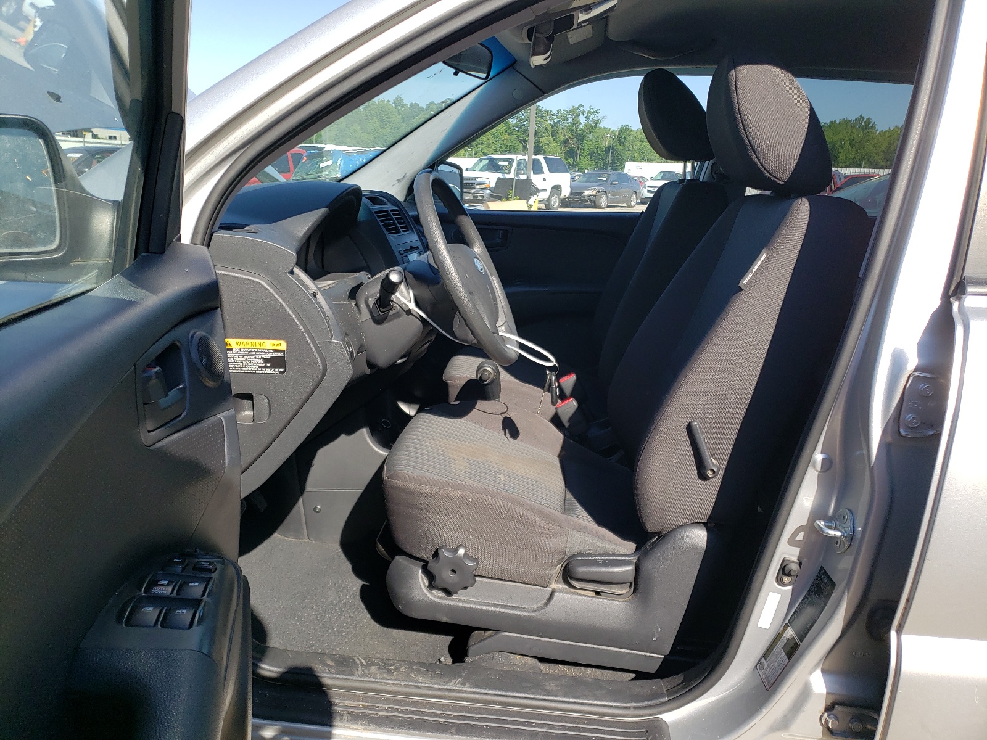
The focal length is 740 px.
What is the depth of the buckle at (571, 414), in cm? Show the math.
Opposite edges: (562, 399), (580, 435)
Real size ≈ 9.2 cm
Size in pixels = √((580 − 562)² + (435 − 399)²) = 40 px
Distance from the camera = focal length × real size ÷ size in pixels = 740 × 9.2 ÷ 40 = 170.2 cm
